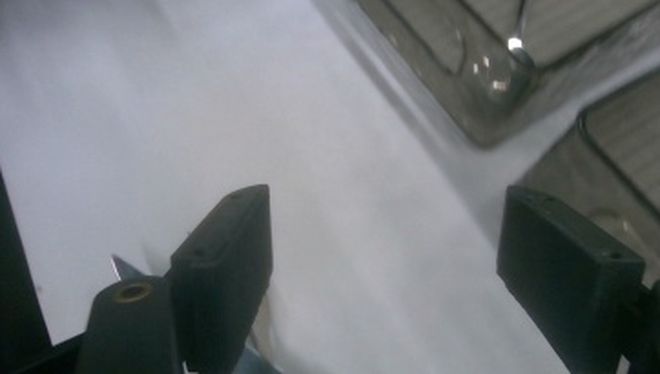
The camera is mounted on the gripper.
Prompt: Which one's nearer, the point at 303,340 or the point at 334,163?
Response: point at 303,340

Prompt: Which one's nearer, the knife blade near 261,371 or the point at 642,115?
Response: knife blade near 261,371

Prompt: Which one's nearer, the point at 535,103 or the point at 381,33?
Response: point at 535,103

